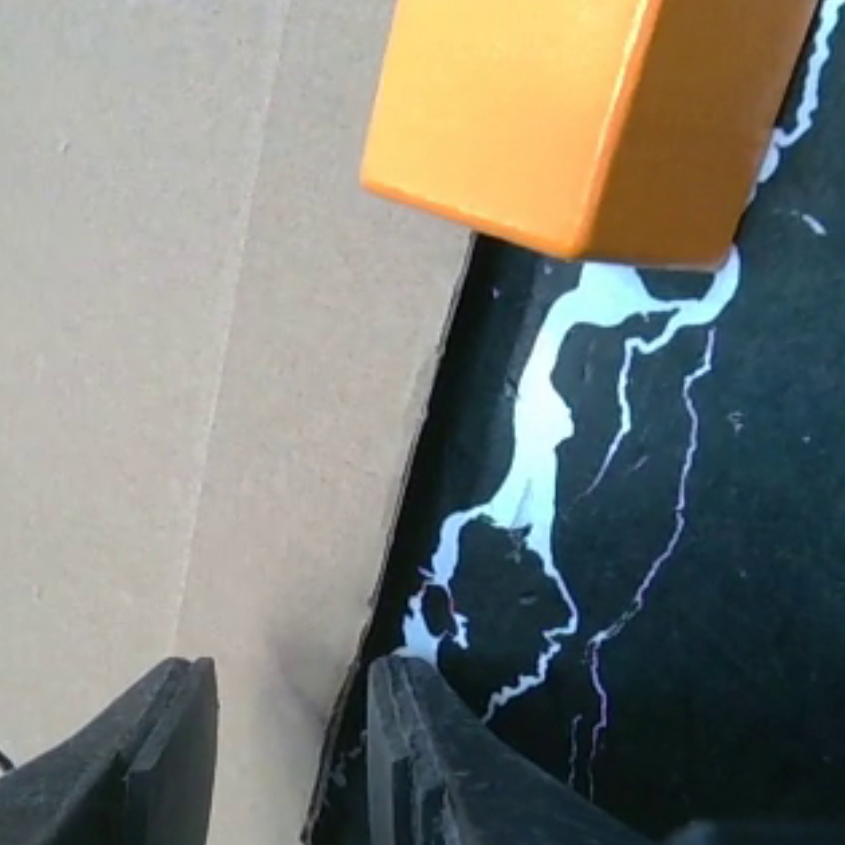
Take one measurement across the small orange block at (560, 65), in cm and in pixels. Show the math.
Real span ≈ 3.9 cm
Opposite edges: (391, 28), (776, 113)
Span in the image = √((776 - 391)² + (113 - 28)²) = 394 px
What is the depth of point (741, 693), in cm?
11.8
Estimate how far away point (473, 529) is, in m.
0.141
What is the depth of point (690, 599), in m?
0.120
